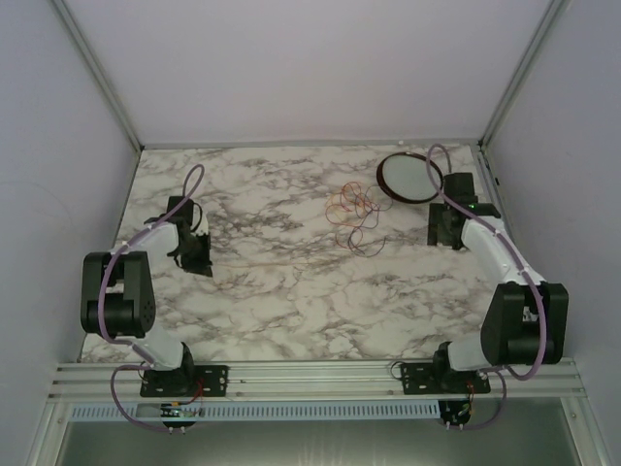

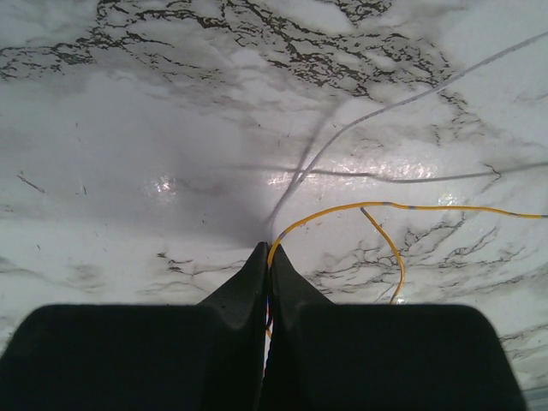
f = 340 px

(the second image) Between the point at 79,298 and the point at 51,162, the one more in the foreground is the point at 51,162.
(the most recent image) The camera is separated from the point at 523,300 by 0.225m.
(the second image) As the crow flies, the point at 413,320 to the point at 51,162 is 0.124m.
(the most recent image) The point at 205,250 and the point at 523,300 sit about 0.218m from each other.
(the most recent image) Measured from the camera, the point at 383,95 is 0.120m away.
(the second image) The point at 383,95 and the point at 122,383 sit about 0.119m from each other.
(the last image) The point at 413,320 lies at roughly 0.033m from the camera.
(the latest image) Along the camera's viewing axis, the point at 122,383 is 0.029m out.
